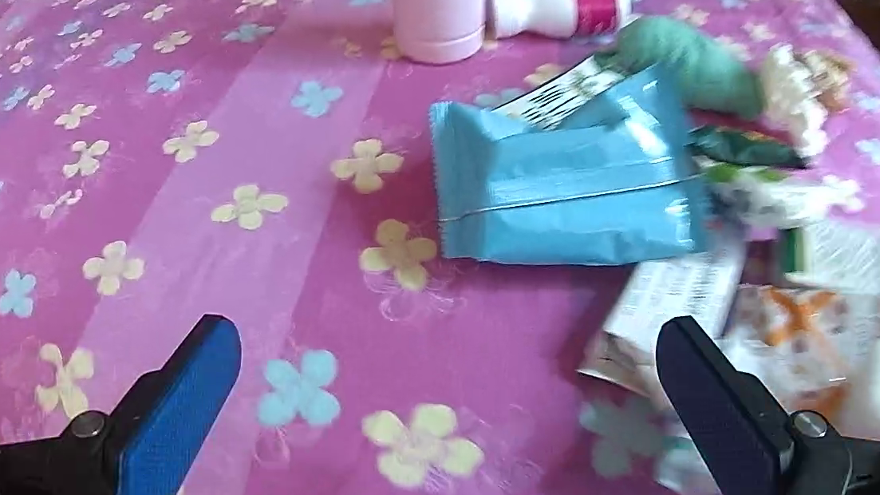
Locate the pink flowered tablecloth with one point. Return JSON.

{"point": [191, 143]}

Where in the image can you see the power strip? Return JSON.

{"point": null}

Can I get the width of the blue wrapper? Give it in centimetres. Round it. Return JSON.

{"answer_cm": 12}

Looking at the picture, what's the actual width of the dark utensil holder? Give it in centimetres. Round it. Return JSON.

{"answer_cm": null}

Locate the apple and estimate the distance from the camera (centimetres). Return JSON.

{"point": null, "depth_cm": null}

